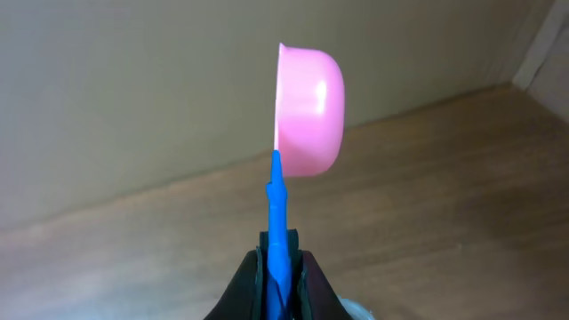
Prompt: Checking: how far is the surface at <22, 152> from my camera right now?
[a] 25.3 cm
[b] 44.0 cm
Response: [b]

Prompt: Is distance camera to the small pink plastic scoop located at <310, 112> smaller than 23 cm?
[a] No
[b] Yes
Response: [b]

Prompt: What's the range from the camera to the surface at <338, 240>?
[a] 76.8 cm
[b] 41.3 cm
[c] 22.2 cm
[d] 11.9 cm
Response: [b]

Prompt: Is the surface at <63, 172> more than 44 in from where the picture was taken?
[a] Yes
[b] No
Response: [b]

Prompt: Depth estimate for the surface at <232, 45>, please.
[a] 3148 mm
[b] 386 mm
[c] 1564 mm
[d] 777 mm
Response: [b]

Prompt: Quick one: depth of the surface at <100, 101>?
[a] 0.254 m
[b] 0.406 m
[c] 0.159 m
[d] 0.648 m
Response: [b]

